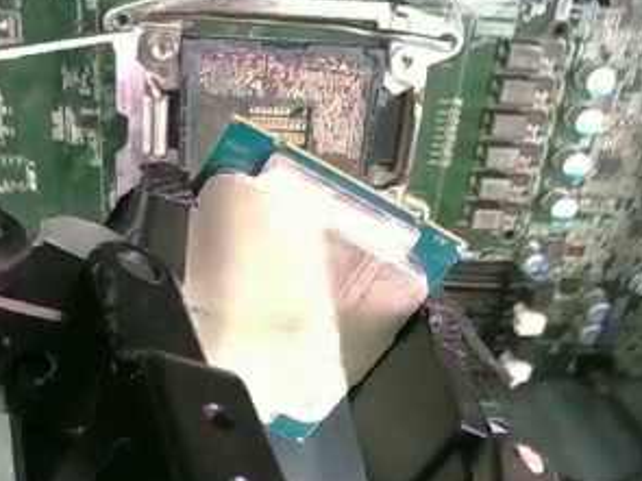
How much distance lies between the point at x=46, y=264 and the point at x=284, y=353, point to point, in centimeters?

5.4

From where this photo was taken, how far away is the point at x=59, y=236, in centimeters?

11.8

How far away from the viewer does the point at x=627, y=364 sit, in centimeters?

32.4

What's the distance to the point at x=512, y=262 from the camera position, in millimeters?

298

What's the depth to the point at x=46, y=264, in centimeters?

10.9

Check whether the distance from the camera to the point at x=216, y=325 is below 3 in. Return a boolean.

False

